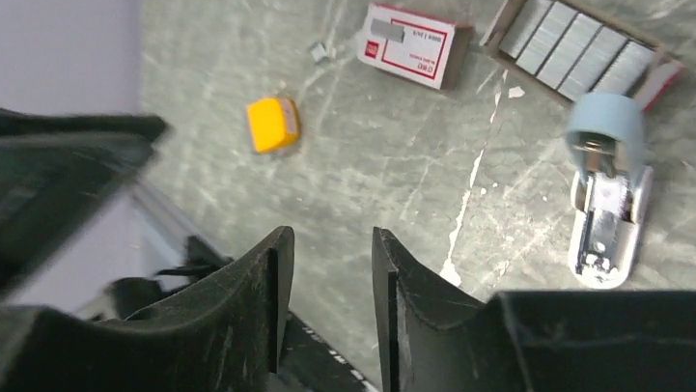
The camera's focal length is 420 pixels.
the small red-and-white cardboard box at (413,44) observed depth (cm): 25.3
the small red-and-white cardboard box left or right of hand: right
